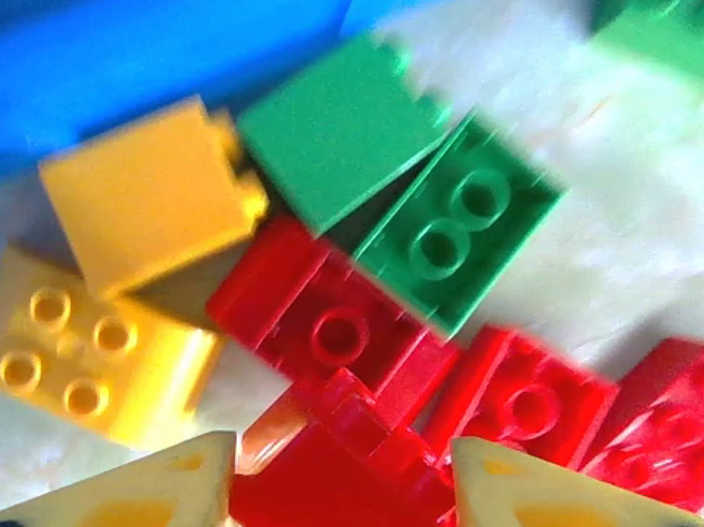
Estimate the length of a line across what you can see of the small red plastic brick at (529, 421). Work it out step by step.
Physical size ≈ 3.7 cm
Opposite edges: (450, 379), (583, 450)
Size in pixels = √((583 − 450)² + (450 − 379)²) = 151 px
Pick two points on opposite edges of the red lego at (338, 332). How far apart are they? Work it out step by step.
Physical size ≈ 5.9 cm
Opposite edges: (241, 260), (428, 399)
Size in pixels = √((428 − 241)² + (399 − 260)²) = 233 px
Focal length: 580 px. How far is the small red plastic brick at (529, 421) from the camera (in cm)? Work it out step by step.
Distance = focal length × physical size ÷ size in pixels = 580 × 3.7 ÷ 151 = 14.2 cm
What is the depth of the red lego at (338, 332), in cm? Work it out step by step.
Distance = focal length × physical size ÷ size in pixels = 580 × 5.9 ÷ 233 = 14.7 cm
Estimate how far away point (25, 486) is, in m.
0.155
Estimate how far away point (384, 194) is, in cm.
14.8
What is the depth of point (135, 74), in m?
0.114
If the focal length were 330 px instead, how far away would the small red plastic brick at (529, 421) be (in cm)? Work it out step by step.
Distance = focal length × physical size ÷ size in pixels = 330 × 3.7 ÷ 151 = 8.1 cm
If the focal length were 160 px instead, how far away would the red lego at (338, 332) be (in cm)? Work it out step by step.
Distance = focal length × physical size ÷ size in pixels = 160 × 5.9 ÷ 233 = 4.1 cm
